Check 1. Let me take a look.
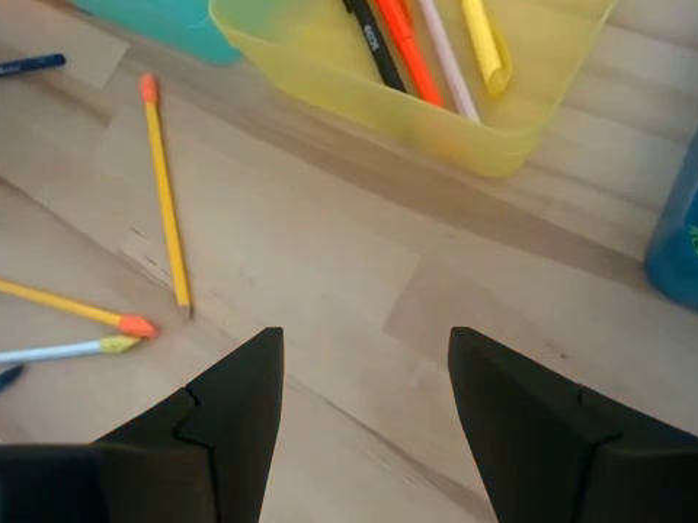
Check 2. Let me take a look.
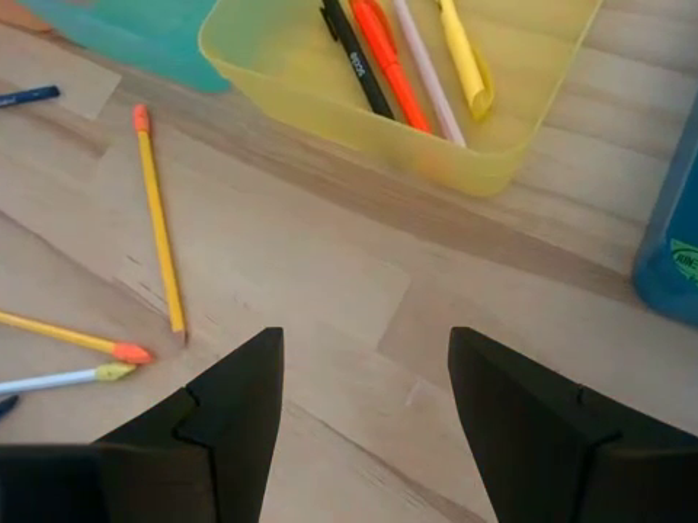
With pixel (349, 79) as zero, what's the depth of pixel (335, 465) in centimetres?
-5.7
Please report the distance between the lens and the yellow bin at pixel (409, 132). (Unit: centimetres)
21.3
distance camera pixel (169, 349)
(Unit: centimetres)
28.3
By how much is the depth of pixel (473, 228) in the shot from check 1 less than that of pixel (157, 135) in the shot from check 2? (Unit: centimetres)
7.3
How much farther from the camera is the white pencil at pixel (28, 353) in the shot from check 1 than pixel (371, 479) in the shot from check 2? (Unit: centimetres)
5.8
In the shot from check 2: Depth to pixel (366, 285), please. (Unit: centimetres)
26.6
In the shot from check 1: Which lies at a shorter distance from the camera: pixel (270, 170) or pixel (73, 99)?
pixel (270, 170)
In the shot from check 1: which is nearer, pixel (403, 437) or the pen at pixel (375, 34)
pixel (403, 437)
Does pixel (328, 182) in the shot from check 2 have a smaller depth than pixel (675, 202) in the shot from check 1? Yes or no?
No
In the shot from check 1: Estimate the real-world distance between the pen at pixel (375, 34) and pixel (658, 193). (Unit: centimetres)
17.8
